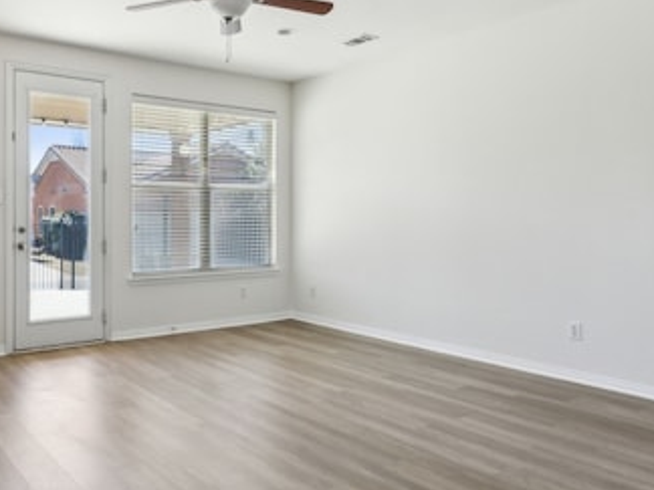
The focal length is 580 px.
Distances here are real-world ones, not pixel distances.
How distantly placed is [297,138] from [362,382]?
3283 mm

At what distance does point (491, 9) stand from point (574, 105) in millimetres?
935

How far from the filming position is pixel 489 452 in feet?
10.3

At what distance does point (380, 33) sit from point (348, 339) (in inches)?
111

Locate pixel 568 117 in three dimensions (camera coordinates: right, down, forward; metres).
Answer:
(1.71, -0.94, 4.61)

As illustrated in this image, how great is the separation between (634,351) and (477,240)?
1.35 m

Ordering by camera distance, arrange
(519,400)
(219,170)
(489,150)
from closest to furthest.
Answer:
(519,400) < (489,150) < (219,170)

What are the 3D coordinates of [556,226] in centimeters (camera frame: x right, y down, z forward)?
(165, -15, 472)

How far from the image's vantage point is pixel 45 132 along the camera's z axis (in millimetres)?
4700

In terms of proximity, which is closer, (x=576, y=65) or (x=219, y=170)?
(x=576, y=65)

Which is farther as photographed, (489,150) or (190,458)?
(489,150)

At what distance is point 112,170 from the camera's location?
16.9 ft

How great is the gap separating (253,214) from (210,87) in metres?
1.49

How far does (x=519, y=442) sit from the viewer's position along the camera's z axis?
10.9ft

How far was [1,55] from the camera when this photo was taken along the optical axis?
438 cm

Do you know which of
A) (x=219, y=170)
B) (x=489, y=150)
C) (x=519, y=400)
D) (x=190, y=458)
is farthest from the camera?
(x=219, y=170)

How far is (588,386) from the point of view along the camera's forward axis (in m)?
4.52

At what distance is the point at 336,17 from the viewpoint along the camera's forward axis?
4.49m

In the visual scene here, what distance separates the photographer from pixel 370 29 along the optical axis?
4850mm

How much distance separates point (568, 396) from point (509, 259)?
3.82 feet

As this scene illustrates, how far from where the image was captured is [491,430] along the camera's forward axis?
3469mm

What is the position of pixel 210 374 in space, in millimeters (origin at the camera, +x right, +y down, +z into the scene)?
(-887, 962, 4274)

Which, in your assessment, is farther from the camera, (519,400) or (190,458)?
(519,400)
